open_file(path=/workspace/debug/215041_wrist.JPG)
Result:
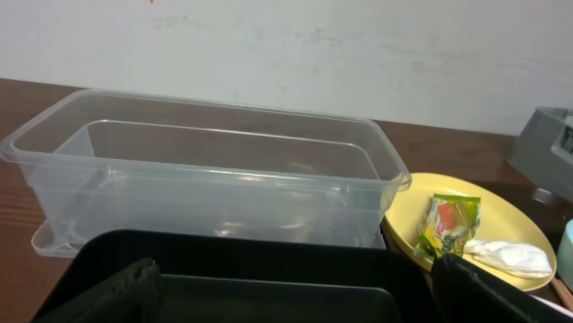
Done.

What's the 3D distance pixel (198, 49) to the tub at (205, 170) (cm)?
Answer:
38
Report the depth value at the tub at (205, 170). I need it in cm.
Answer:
24
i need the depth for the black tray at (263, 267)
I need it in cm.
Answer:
27
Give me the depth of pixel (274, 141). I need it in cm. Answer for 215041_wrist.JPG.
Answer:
37
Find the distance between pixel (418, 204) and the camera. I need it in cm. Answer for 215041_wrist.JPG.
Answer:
39
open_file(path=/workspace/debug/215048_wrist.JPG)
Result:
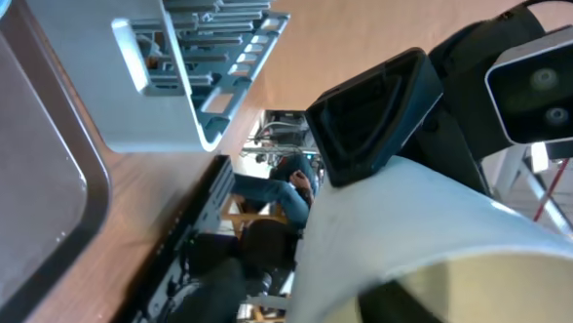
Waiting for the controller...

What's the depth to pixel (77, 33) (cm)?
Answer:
23
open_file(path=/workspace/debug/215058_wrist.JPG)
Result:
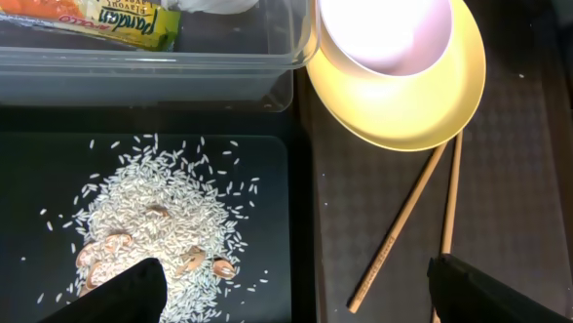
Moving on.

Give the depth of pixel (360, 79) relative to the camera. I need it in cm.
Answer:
28
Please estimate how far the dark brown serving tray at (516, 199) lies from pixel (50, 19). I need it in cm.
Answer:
44
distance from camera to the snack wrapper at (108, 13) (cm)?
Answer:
24
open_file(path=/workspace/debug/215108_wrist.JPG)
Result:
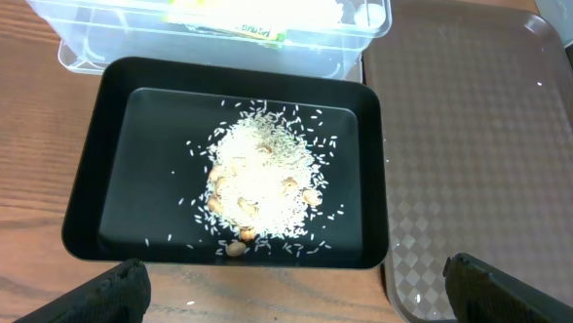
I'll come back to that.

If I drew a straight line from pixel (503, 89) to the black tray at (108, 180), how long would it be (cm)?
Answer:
48
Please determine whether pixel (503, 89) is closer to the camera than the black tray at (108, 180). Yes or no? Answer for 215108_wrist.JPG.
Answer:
no
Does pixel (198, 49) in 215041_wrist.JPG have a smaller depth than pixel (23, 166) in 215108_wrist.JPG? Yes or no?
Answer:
no
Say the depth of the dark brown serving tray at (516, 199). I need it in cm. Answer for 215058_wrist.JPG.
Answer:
32
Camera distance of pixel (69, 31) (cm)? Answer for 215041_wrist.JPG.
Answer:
53
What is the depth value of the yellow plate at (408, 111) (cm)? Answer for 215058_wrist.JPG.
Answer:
30
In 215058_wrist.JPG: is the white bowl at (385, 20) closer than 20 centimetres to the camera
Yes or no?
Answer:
no
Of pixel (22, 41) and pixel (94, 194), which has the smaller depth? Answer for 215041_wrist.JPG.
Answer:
pixel (94, 194)
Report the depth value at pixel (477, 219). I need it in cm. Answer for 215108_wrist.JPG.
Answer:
34
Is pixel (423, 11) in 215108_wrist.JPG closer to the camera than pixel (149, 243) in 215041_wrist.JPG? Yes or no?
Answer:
no
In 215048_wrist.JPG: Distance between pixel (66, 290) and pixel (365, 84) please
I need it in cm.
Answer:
30
